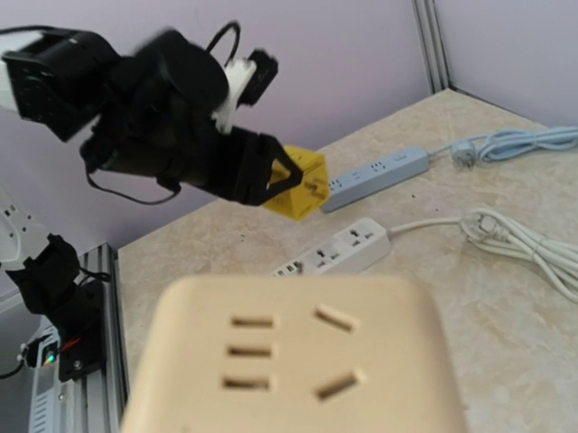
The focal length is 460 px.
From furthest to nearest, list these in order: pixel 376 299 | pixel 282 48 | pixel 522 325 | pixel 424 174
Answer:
pixel 282 48 → pixel 424 174 → pixel 522 325 → pixel 376 299

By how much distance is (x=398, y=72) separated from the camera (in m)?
0.89

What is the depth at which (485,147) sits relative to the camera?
615 millimetres

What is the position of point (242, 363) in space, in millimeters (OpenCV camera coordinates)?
(-6, 20, 62)

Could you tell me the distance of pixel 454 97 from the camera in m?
0.83

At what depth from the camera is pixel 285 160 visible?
44.9 cm

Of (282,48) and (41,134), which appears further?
(282,48)

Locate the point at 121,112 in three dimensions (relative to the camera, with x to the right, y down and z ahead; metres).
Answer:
(-0.122, -0.078, 0.329)

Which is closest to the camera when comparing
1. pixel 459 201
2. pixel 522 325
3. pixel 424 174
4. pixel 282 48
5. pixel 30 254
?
pixel 522 325

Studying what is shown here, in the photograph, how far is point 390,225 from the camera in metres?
0.60

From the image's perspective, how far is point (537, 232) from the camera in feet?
1.51

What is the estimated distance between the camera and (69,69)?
1.037 feet

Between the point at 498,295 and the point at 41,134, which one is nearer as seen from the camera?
the point at 498,295

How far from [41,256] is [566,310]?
0.61 meters

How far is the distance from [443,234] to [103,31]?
58.5 centimetres

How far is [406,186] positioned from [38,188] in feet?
2.01

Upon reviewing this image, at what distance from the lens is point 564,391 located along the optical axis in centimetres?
34.3

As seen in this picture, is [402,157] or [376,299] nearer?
[376,299]

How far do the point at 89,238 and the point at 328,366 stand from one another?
846 mm

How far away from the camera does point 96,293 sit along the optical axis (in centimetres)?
67.3

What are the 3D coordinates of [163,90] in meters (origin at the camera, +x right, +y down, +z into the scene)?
(-0.082, -0.086, 0.303)

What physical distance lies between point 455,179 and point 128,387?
1.688 ft

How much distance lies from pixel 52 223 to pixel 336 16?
2.077ft
